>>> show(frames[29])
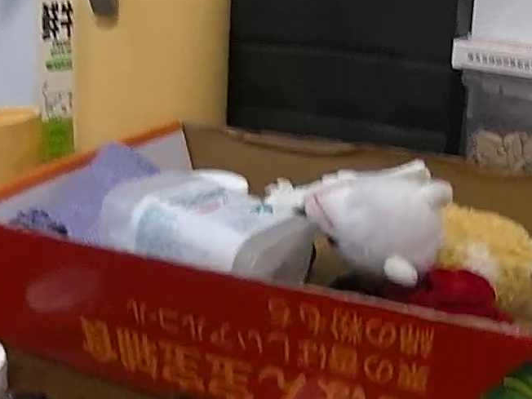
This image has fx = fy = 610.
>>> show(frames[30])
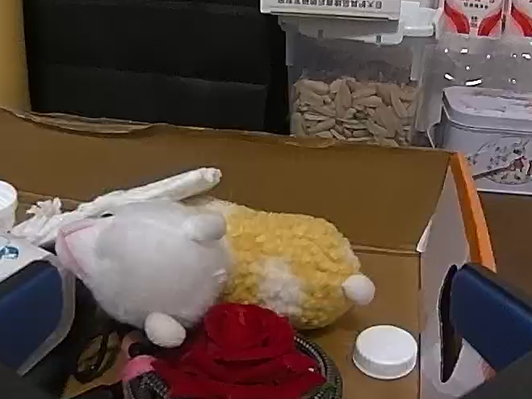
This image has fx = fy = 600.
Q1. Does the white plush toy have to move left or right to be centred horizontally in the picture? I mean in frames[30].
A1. right

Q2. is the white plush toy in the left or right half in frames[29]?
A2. right

